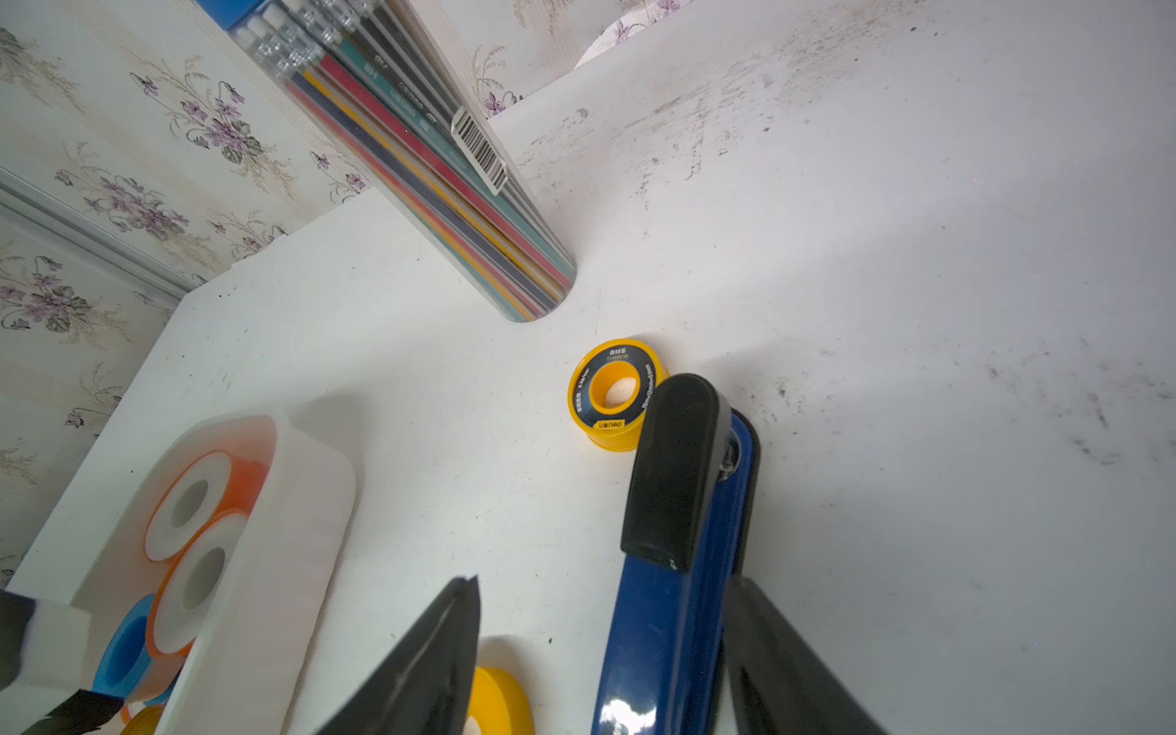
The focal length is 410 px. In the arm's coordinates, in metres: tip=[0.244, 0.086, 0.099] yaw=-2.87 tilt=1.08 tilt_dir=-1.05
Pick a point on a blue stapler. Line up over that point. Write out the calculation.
Blue stapler: pixel (674, 484)
Spot straight below the gripper: (657, 613)
Offset right in the picture ≈ 0.011 m
Offset up in the picture ≈ 0.035 m
Picture right, in the arm's axes = (cos(yaw), sin(yaw)) = (cos(-2.87), sin(-2.87)) = (-0.963, -0.268)
Picture up, in the arm's axes = (-sin(yaw), cos(yaw)) = (0.268, -0.963)
Move = offset right × picture right + offset up × picture up = 0.011 × (-0.963, -0.268) + 0.035 × (0.268, -0.963) = (-0.001, -0.037) m
New position = tip + move = (0.244, 0.086) + (-0.001, -0.037) = (0.243, 0.049) m
Distance to move = √((-0.001)² + (-0.037)²) = 0.037 m
Lined up to begin with (within 0.02 m)? 0.037 ≥ 0.02, so no
